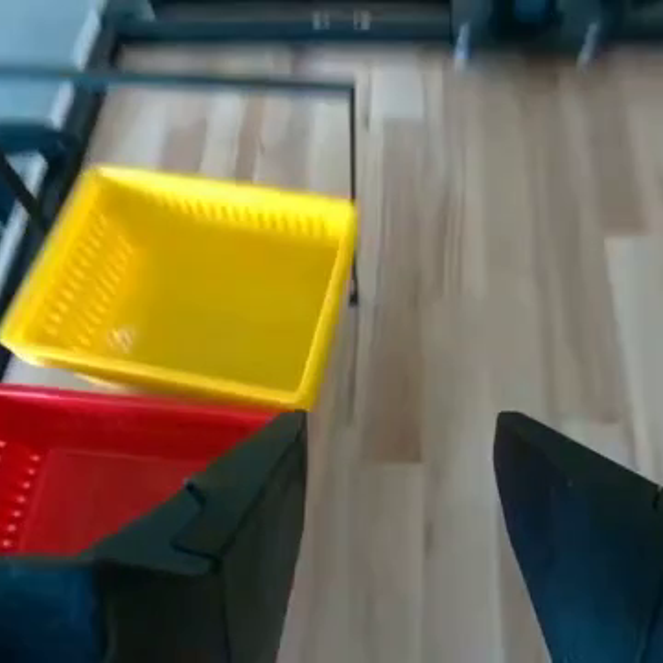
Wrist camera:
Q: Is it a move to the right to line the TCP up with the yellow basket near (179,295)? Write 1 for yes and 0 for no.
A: 0
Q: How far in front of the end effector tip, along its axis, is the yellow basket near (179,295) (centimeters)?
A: 25.7 cm
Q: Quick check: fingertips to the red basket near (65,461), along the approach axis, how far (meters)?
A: 0.195 m
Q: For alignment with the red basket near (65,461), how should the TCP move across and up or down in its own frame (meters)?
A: Left 0.177 m / down 0.126 m
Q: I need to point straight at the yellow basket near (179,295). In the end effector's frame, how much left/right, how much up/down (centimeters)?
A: Left 12.1 cm / down 4.6 cm
